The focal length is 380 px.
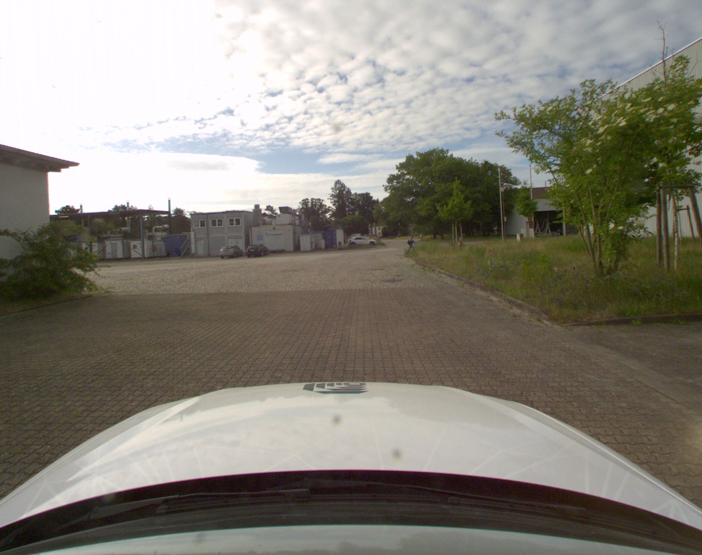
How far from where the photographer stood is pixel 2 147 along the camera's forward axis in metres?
9.04

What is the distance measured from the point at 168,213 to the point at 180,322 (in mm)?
58815

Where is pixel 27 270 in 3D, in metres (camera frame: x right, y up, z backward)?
(-9.32, 0.20, -10.60)

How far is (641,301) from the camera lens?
261 inches

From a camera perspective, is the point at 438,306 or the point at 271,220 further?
the point at 271,220

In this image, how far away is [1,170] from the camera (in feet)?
31.7

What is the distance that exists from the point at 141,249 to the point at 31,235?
4818 centimetres

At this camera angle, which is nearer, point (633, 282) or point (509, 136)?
point (633, 282)

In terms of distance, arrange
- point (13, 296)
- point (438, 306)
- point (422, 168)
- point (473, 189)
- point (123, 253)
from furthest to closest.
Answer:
point (422, 168), point (473, 189), point (123, 253), point (13, 296), point (438, 306)

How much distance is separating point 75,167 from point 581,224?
14.1 metres

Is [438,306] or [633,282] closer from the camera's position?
[633,282]

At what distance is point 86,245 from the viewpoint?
36.4ft

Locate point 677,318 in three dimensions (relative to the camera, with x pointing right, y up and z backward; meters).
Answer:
(4.82, -0.56, -6.09)

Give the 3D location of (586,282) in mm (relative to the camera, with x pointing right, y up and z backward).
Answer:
(4060, -63, -6978)

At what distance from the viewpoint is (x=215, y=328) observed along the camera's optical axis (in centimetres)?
678

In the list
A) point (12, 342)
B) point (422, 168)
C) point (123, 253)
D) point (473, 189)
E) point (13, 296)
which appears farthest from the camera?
point (422, 168)

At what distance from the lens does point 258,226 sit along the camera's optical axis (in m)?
50.6

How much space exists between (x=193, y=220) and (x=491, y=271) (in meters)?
47.5

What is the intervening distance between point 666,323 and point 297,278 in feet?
38.6

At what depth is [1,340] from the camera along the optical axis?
245 inches

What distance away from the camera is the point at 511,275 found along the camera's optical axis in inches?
392

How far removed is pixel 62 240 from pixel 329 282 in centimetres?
782

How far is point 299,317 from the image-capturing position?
24.7 ft
